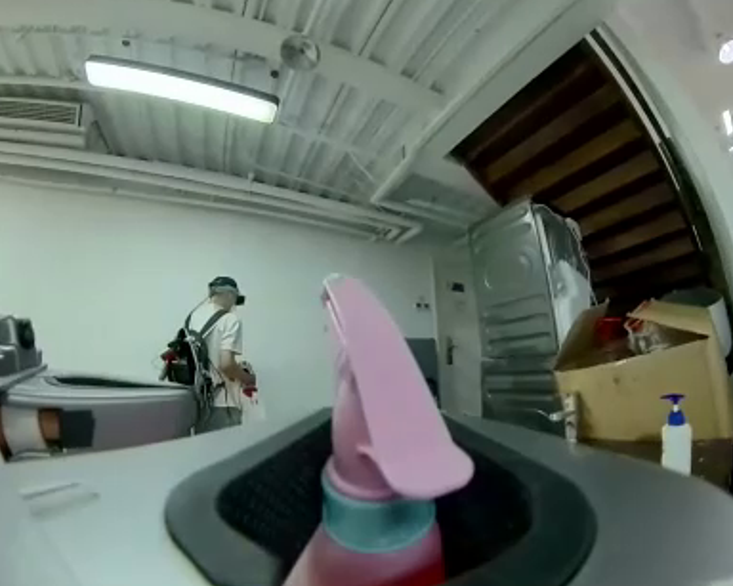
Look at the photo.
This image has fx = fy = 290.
distant one of the point at column 483, row 149, the point at column 571, row 75: point at column 483, row 149
the point at column 287, row 222 depth value (m): 2.75
range offset the point at column 439, row 338 behind the point at column 342, row 174 (m): 0.66
the point at column 594, row 180 z-depth (m): 1.65
sensor-to-point at column 315, row 203 distance (m): 2.41
